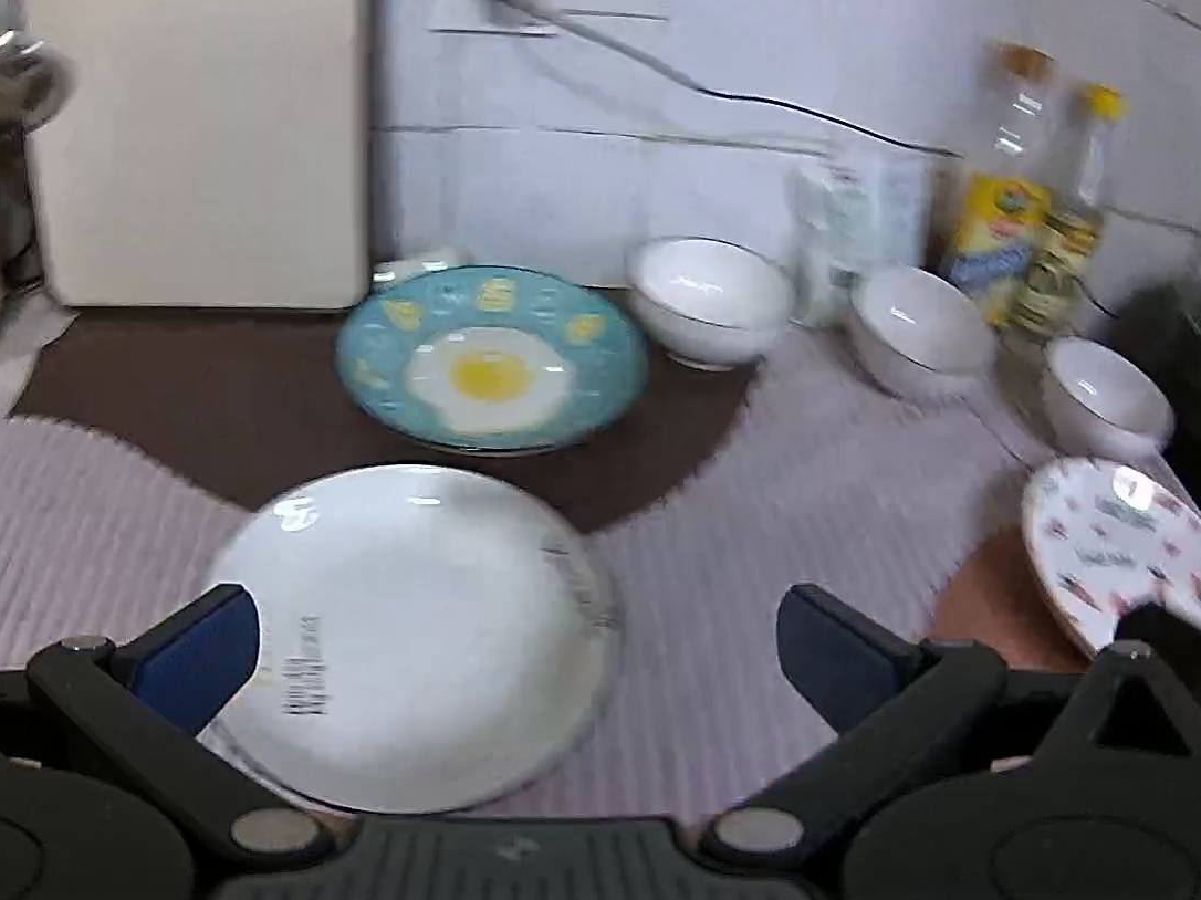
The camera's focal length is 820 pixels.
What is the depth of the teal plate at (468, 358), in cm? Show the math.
True size ≈ 20.5 cm
Edges: (336, 360), (645, 360)
Size in the image = 645 − 336 = 309 px
Distance = focal length × true size ÷ size in the image = 820 × 20.5 ÷ 309 = 54.4 cm
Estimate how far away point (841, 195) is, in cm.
59.6
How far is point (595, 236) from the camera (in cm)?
65.4
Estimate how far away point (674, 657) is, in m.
0.400
